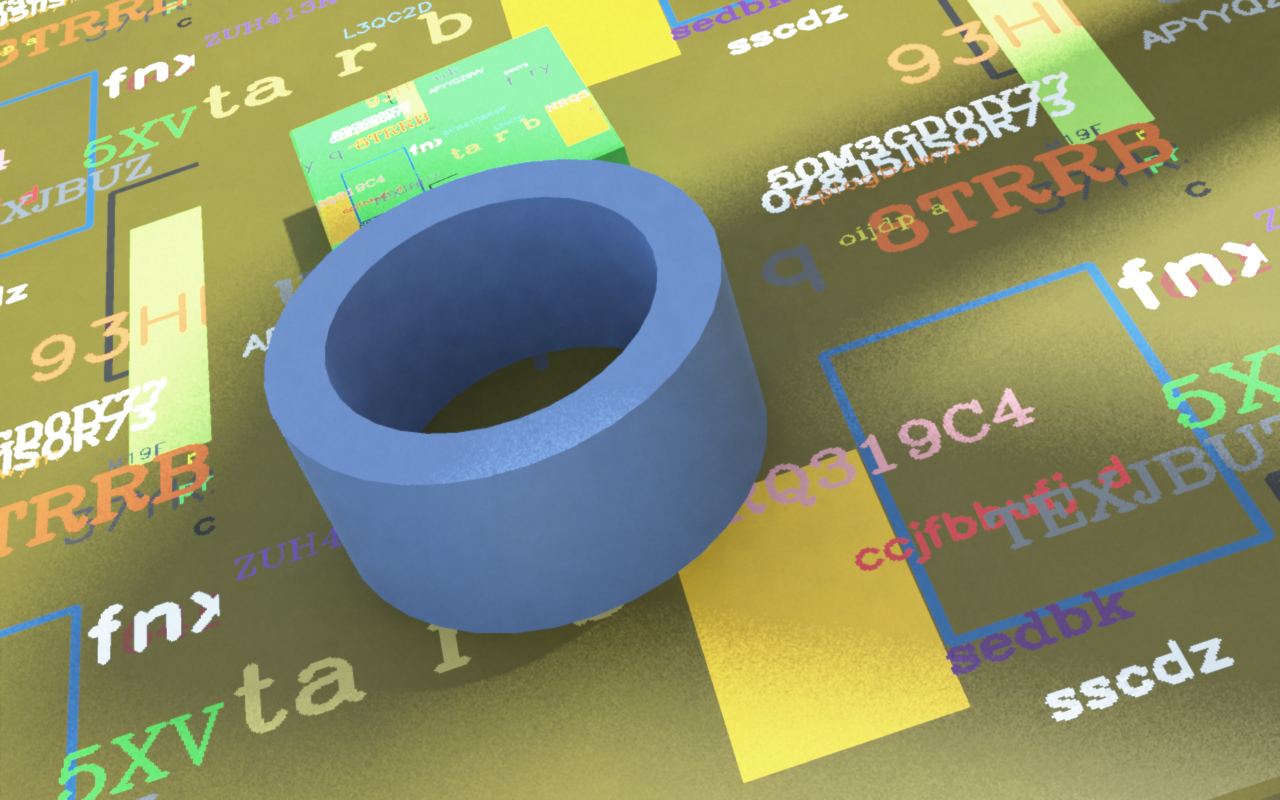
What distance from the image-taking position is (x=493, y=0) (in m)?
0.595

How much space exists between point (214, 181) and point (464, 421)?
155 millimetres

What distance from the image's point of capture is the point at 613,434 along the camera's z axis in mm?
368

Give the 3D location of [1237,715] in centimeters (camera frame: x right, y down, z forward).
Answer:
(11.0, 5.8, 34.0)

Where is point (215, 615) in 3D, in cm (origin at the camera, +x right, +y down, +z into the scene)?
(-9.8, 5.0, 42.6)

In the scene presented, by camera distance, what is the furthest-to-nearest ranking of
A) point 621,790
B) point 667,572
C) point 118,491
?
point 118,491 > point 667,572 > point 621,790

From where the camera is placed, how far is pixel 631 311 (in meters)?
0.443

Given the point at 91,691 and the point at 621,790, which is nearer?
the point at 621,790

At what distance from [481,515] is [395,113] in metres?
0.176

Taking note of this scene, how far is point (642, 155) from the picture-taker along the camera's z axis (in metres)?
0.513

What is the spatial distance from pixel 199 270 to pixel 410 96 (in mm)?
79

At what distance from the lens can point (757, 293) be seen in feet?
1.505

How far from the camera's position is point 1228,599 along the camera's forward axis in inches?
14.11

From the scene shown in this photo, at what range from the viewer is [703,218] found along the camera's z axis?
0.407 meters

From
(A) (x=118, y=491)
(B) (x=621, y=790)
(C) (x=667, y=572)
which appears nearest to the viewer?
(B) (x=621, y=790)

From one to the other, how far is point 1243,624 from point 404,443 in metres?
0.169

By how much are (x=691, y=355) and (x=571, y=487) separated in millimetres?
37

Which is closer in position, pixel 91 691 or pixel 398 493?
pixel 398 493

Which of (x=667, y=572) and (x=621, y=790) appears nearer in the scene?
(x=621, y=790)

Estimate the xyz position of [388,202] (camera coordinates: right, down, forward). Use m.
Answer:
(-0.066, -0.052, 0.481)

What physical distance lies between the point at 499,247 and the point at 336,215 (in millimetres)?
64

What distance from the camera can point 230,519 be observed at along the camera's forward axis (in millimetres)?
448

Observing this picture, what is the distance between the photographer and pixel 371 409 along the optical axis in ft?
1.415
